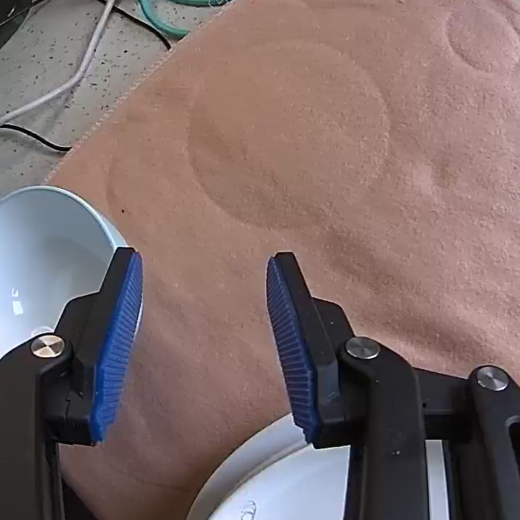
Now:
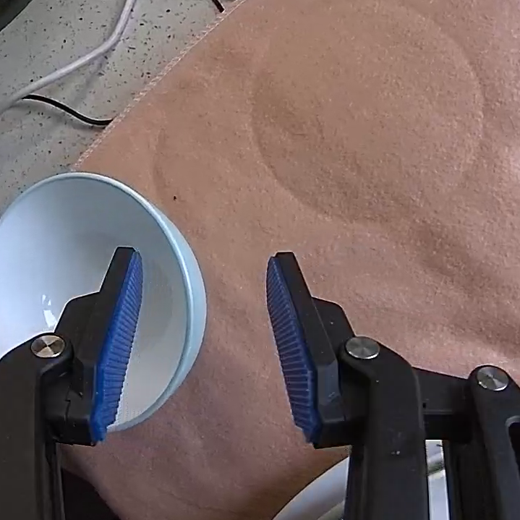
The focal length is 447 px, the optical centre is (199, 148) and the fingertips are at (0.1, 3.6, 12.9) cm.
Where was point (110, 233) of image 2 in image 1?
[67, 237]
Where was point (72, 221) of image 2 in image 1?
[39, 229]
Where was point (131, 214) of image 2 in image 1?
[86, 224]
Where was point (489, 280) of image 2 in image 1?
[393, 278]
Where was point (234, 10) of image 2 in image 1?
[176, 51]
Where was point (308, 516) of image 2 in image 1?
[230, 481]
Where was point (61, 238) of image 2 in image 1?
[28, 242]
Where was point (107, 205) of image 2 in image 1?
[63, 213]
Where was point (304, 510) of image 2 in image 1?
[227, 477]
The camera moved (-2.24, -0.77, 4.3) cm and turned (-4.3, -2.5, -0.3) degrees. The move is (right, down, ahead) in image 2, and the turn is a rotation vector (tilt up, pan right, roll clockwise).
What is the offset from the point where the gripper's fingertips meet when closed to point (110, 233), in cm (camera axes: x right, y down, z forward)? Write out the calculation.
Same point in image 1: (67, 237)
Lens distortion: too large to triangulate
Depth by eye ≈ 19.1 cm
Right of the camera = (x - centre x) × depth / focal length = (110 - 199) × 19.1 / 447 = -3.8 cm
Down from the camera = (y - centre y) × depth / focal length = (233 - 148) × 19.1 / 447 = 3.6 cm
From the fingertips = (right, down, depth) - fingertips = (-3.8, 3.6, 19.1) - (0.1, 3.6, 12.9) = (-3.9, 0.0, 6.2) cm
If I closed now, would that point be between the fingertips? no
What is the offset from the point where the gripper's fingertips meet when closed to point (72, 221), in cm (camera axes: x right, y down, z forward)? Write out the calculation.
Same point in image 1: (39, 229)
Lens distortion: too large to triangulate
Depth by eye ≈ 19.4 cm
Right of the camera ≈ -5.7 cm
Down from the camera ≈ 3.3 cm
From the fingertips = (right, down, depth) - fingertips = (-5.7, 3.3, 19.4) - (0.1, 3.6, 12.9) = (-5.8, -0.3, 6.5) cm
If I closed now, would that point be between the fingertips? no
